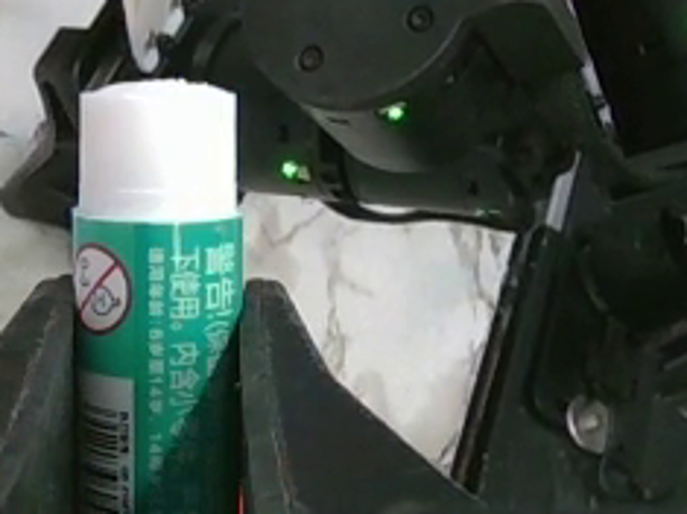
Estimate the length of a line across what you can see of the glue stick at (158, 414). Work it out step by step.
Real span ~ 1.3 cm
Opposite edges: (80, 414), (235, 414)
Span in the image = 235 - 80 = 155 px
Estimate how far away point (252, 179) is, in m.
0.364
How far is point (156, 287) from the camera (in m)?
0.122
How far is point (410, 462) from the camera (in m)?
0.085
